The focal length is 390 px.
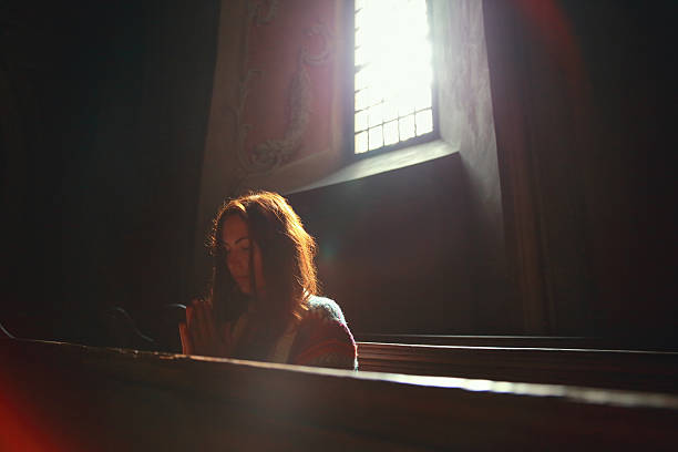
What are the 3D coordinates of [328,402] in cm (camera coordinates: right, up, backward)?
(-1, -17, -39)

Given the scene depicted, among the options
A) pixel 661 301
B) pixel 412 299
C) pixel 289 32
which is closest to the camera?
pixel 661 301

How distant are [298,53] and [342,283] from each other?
117 inches

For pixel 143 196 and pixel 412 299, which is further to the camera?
pixel 143 196

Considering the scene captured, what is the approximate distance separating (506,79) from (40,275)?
6.26 meters

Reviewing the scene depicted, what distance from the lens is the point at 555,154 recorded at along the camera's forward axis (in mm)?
2609

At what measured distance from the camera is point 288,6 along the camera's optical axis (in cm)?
512

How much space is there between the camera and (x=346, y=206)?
4.07m

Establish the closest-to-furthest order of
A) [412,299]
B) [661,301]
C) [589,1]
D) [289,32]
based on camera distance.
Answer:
[661,301] → [589,1] → [412,299] → [289,32]

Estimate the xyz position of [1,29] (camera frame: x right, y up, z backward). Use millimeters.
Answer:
(-4740, 2763, -5508)

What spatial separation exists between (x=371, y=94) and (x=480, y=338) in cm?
346

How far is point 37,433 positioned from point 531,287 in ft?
8.39

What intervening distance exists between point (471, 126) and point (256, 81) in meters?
3.01

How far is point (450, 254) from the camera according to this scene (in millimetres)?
3379

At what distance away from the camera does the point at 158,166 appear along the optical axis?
18.3 feet

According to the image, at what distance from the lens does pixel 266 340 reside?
3.53 ft

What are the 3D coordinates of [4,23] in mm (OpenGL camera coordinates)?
(-4683, 2835, -5496)

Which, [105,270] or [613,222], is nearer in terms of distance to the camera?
[613,222]

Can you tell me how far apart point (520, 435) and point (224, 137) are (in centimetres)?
529

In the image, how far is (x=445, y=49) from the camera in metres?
3.94

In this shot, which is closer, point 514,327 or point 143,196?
point 514,327

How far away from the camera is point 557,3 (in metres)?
2.60

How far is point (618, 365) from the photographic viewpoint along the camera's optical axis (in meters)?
1.17
